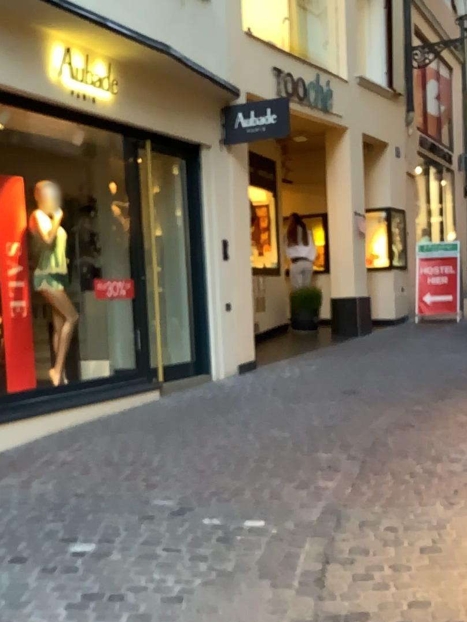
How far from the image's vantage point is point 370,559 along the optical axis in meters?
3.82

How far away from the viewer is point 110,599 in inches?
137

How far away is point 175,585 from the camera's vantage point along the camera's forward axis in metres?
3.61

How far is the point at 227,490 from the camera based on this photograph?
4969mm

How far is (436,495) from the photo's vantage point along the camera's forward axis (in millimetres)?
4675
